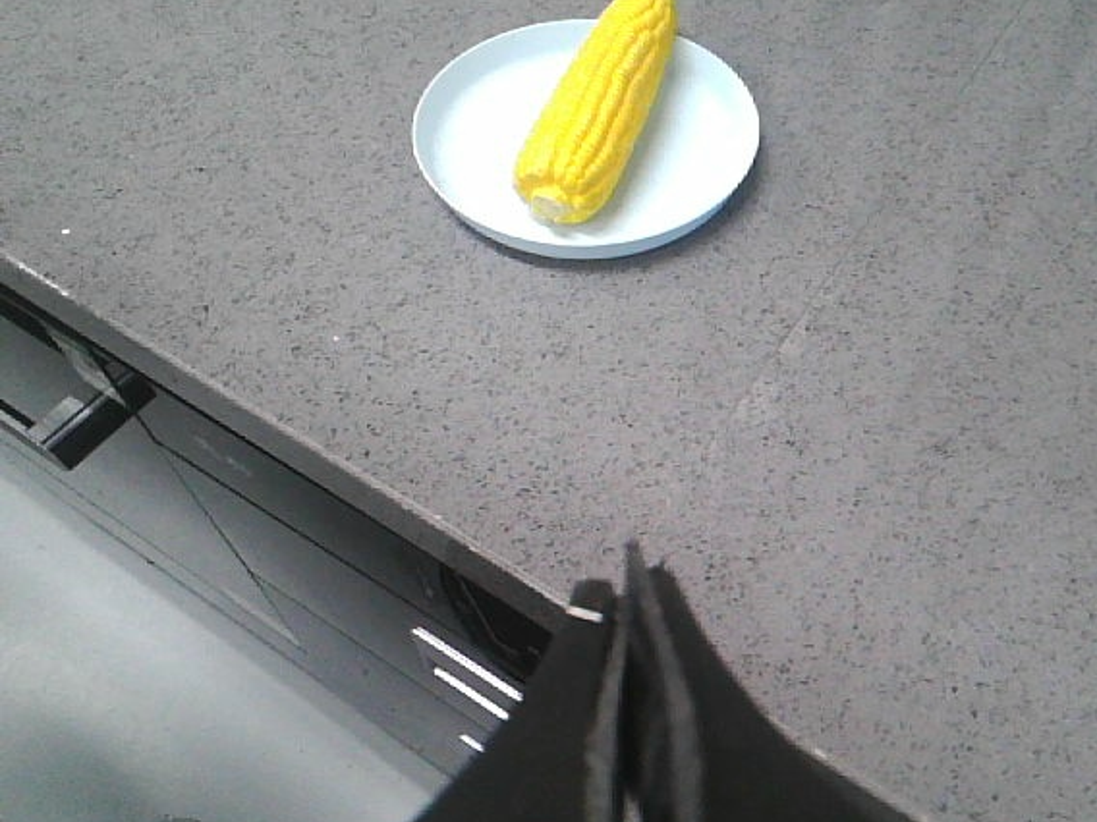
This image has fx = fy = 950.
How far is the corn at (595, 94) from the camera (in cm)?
48.0
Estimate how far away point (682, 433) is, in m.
0.414
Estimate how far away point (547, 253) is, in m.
0.467
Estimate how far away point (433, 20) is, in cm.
59.4
